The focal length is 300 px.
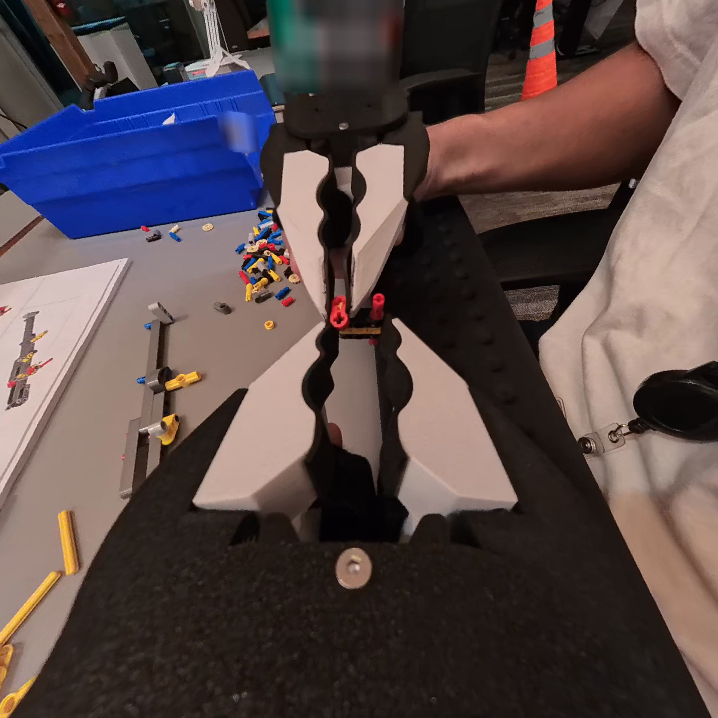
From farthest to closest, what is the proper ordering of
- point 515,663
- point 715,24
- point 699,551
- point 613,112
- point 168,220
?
point 168,220
point 613,112
point 715,24
point 699,551
point 515,663

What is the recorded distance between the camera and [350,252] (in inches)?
5.13

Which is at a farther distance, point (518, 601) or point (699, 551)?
point (699, 551)

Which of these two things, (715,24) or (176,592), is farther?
(715,24)

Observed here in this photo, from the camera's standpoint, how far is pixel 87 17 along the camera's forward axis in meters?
3.78

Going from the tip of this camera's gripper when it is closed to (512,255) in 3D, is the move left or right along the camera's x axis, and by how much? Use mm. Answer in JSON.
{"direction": "right", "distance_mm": 153}

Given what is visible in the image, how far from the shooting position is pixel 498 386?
174 millimetres

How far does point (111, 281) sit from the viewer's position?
325mm

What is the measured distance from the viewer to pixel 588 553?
55mm

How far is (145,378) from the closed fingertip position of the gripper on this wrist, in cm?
18.5

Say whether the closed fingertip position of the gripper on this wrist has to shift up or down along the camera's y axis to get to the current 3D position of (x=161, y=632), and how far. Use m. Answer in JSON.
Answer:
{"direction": "down", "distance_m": 0.053}

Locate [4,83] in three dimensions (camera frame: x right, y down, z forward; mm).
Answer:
(-3967, -3084, 3373)

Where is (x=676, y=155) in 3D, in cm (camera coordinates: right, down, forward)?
(18.3, -11.8, 17.4)

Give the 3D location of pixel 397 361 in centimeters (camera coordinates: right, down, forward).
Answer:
(1.4, 0.1, 10.5)

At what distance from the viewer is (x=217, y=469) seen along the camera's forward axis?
0.07 meters

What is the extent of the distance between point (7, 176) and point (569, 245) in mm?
609

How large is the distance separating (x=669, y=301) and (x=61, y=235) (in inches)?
26.01

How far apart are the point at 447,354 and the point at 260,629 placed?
17.0cm

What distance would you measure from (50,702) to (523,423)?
0.17 m

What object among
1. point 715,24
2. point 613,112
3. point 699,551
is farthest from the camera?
point 613,112

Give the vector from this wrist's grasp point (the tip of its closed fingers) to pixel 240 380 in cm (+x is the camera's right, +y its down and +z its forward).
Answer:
(-9.0, 3.1, 7.5)

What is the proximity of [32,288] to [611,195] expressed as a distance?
2030mm

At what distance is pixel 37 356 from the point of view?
26.9 centimetres

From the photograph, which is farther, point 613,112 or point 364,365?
point 613,112

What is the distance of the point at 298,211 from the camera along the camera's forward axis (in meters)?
0.14

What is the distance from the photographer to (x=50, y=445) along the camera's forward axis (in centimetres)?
21.5

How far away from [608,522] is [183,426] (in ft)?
0.81
